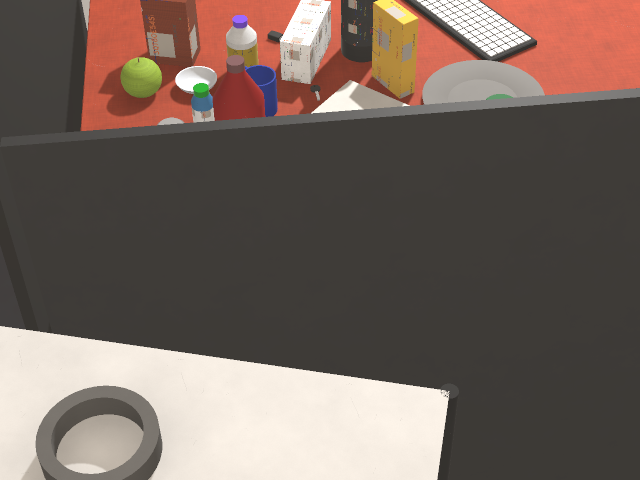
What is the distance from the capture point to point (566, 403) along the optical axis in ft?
6.788

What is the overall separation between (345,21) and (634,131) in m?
0.864

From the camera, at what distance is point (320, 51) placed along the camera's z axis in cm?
235.2

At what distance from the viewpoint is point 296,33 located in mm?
2282

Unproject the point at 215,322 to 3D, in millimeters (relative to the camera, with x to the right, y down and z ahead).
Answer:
(-168, 133, 1808)

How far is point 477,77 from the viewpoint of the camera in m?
2.319

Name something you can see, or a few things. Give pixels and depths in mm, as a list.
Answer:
- bottle [242, 41]: 2264 mm

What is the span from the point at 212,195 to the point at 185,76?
0.771m

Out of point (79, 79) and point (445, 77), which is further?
point (79, 79)

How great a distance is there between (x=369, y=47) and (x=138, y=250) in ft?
2.869

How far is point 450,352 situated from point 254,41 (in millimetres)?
778

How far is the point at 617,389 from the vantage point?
6.742 feet

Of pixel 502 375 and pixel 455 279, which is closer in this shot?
pixel 455 279

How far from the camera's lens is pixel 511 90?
7.509 feet

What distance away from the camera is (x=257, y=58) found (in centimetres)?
231.8

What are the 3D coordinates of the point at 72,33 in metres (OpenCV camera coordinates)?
(-0.563, -0.470, 2.557)

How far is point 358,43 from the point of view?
233.8cm

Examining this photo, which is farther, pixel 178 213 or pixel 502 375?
pixel 502 375
